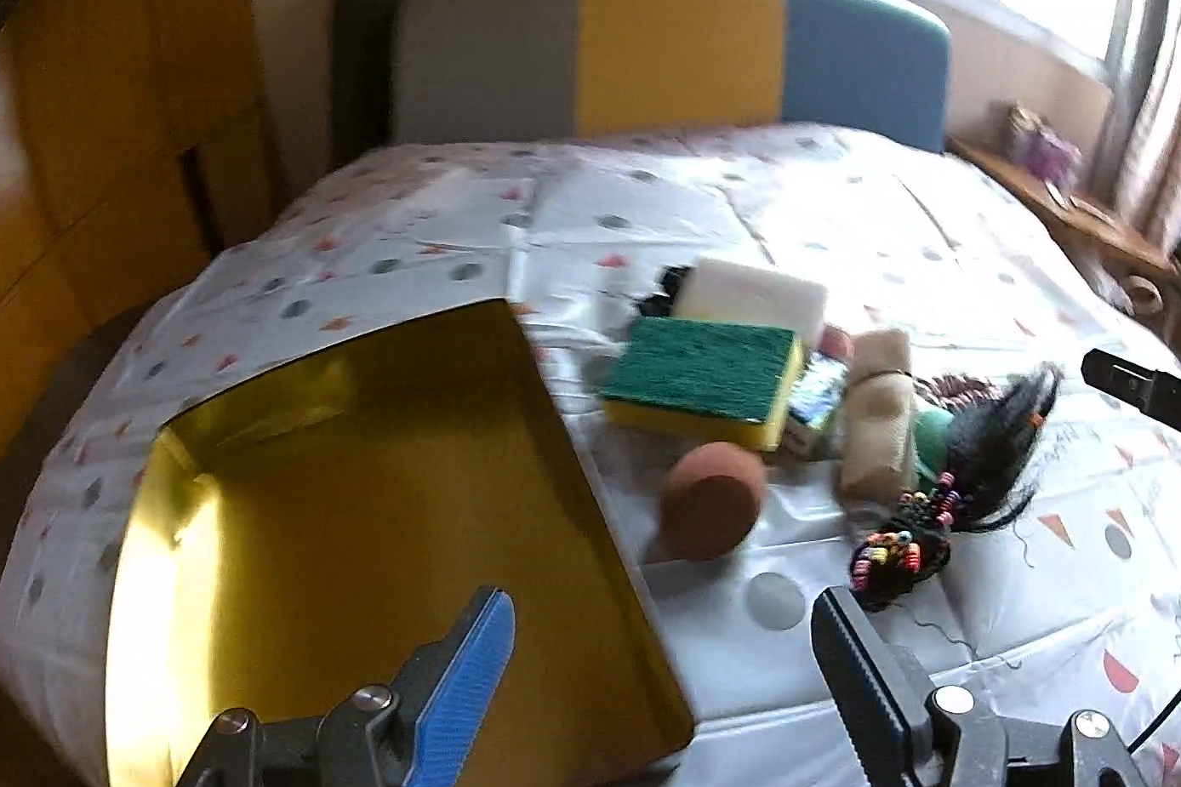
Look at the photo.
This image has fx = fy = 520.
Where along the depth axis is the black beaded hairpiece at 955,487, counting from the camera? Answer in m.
0.248 meters

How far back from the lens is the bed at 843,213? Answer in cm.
56.9 centimeters

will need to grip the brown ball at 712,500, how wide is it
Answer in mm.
48 millimeters

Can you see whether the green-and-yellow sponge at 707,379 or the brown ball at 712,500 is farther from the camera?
the green-and-yellow sponge

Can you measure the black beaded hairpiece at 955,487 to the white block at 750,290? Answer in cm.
18.1 centimeters

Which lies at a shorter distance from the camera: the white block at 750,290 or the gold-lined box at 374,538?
the gold-lined box

